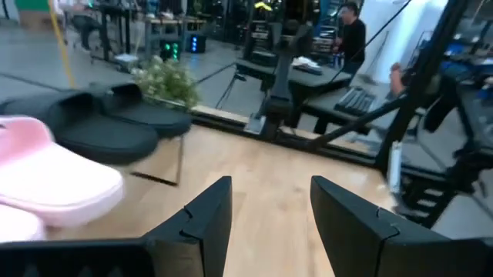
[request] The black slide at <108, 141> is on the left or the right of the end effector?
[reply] left
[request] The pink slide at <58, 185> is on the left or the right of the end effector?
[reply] left
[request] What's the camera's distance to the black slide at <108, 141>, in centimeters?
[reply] about 33.0 cm
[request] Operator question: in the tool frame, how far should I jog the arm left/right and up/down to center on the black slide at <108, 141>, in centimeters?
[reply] left by 19.7 cm and down by 5.8 cm
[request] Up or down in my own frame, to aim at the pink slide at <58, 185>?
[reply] down
